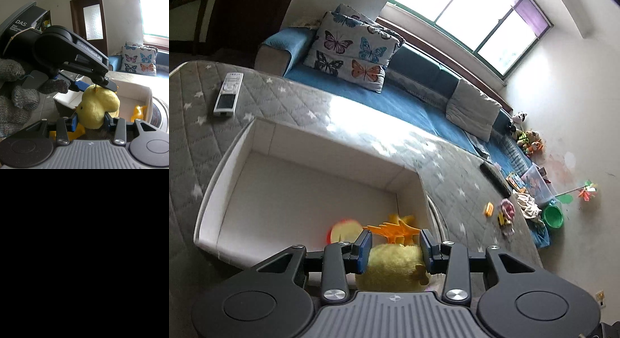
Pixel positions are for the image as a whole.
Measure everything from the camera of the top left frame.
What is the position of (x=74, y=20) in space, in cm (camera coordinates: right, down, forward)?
(-26.8, -161.1, 206.0)

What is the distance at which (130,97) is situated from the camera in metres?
0.342

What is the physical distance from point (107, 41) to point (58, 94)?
194.3 centimetres

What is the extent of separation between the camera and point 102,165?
3.5 cm

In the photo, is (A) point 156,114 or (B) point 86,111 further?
(A) point 156,114

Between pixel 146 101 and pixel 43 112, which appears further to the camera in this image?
pixel 43 112

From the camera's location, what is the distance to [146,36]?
5.924 ft

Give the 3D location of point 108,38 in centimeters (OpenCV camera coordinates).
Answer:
(48.8, -99.4, 187.3)

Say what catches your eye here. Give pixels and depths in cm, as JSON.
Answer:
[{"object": "fluffy yellow plush chick", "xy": [97, 105], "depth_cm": 12.4}]

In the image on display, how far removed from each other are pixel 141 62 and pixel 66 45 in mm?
1591

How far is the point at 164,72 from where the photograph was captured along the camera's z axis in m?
1.279

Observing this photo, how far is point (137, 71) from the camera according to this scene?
4.439ft

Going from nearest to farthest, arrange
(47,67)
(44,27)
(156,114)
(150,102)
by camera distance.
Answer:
(47,67), (150,102), (156,114), (44,27)

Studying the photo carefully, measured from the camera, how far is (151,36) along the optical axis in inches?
68.66

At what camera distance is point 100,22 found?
2067 mm

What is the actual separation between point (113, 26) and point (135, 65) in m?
0.961

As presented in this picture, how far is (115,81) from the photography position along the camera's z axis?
354mm

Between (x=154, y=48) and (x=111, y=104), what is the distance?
1.699 metres
